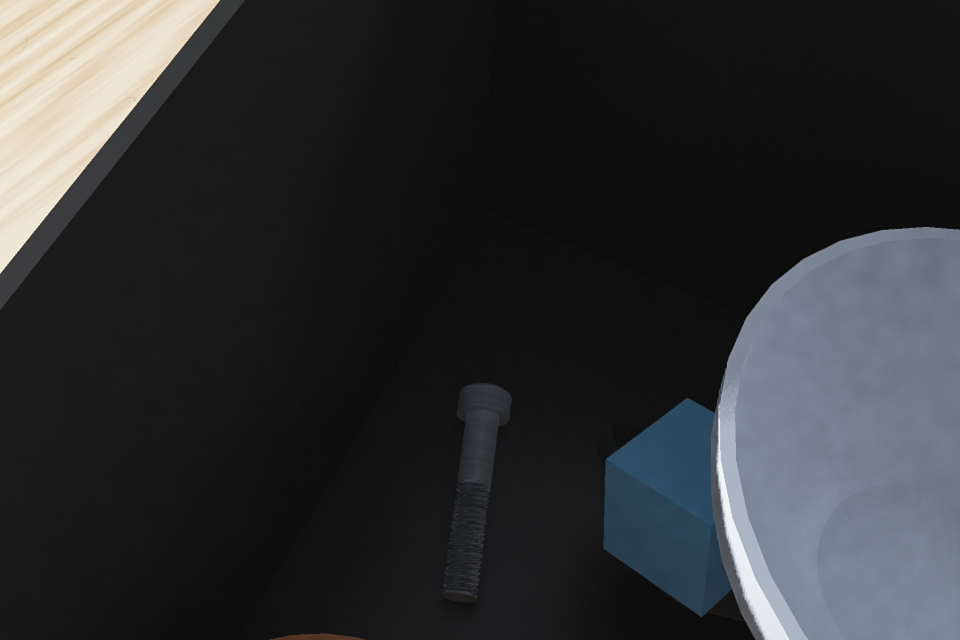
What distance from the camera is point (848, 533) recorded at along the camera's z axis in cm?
25.5

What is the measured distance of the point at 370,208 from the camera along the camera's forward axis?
324 mm

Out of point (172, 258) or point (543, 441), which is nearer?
point (172, 258)

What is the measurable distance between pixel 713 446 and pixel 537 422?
196 mm

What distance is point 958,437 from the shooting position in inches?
10.62

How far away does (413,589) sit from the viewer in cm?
37.9

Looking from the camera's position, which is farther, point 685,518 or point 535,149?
point 535,149

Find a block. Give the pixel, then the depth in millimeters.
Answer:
(668, 508), 252 millimeters

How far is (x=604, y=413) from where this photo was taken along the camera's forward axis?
41.0cm

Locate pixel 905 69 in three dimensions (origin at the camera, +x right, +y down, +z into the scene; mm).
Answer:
(112, -66, 300)

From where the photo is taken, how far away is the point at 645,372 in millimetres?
418

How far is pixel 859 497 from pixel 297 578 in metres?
0.197

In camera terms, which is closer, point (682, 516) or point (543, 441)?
point (682, 516)

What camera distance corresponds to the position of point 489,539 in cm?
38.8

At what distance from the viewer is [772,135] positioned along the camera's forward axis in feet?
1.126

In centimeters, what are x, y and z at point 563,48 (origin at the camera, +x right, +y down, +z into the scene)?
(2.6, -8.5, 35.4)

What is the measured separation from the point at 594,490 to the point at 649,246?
0.093m

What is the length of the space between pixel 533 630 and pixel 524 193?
0.160 meters
